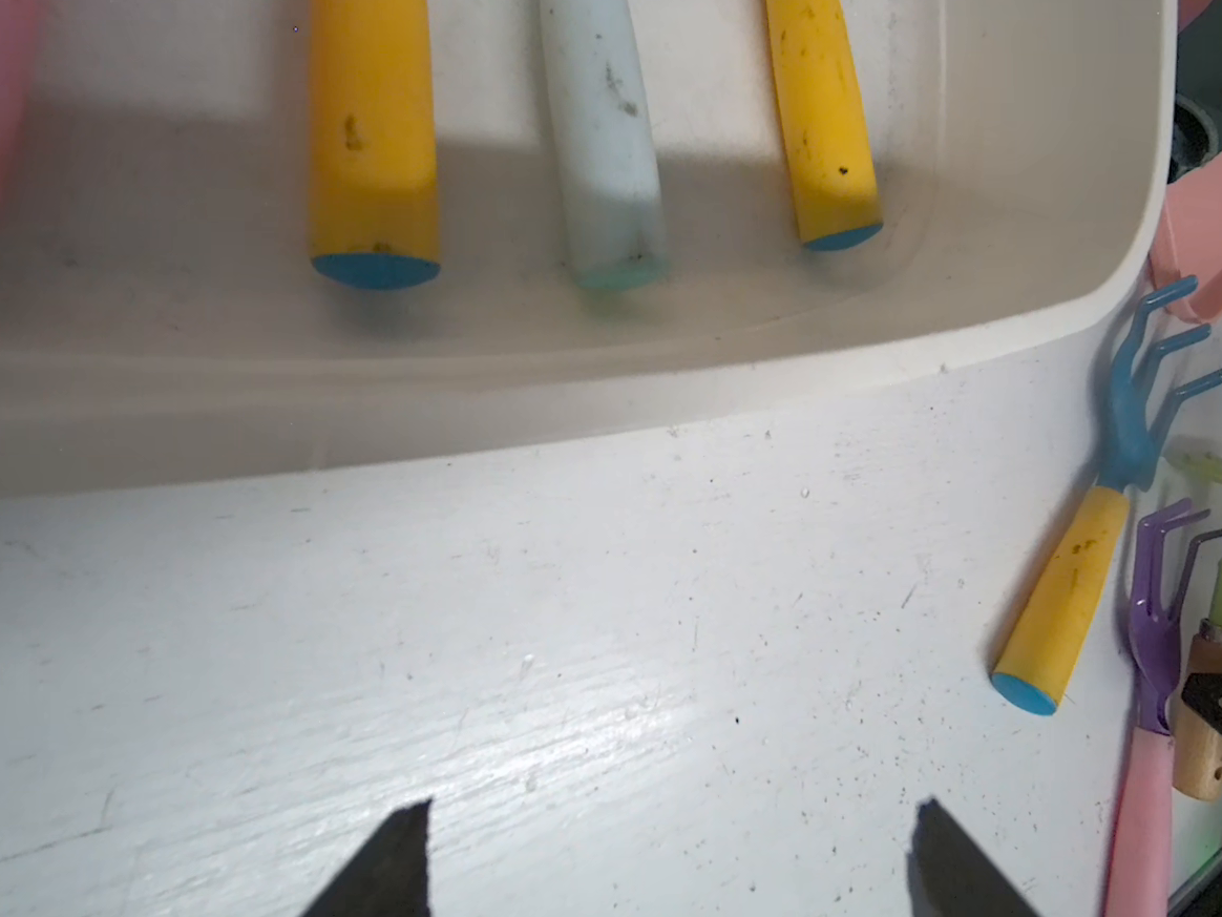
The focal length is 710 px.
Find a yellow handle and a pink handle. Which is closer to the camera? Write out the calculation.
Yellow handle: pixel (1041, 651), depth ≈ 28.4 cm
Pink handle: pixel (1139, 857), depth ≈ 34.5 cm
Depths: 28.4 < 34.5
Closer: yellow handle
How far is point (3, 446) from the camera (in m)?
0.072
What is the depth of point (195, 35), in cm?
14.0
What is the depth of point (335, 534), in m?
0.160
